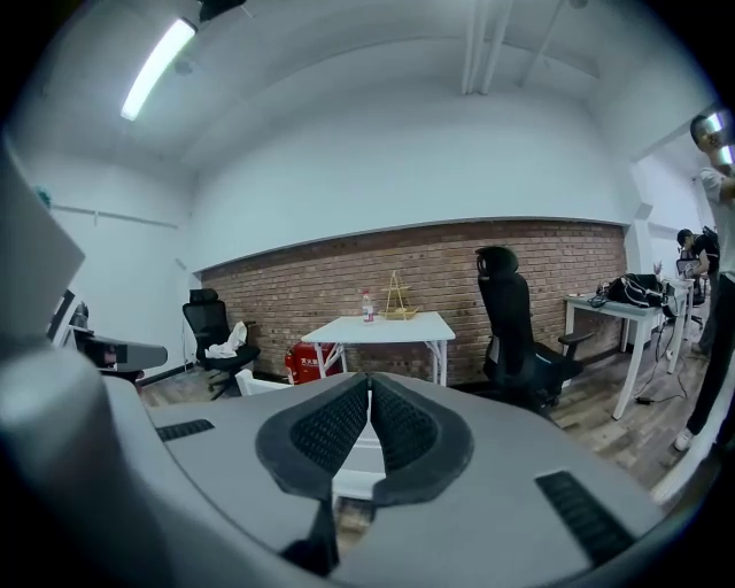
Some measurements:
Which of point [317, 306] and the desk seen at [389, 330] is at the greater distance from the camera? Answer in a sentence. Point [317, 306], it's more distant.
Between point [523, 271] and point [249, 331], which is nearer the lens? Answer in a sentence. Point [523, 271] is in front.
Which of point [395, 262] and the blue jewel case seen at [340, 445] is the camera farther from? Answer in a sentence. No blue jewel case in view, so I can't say.
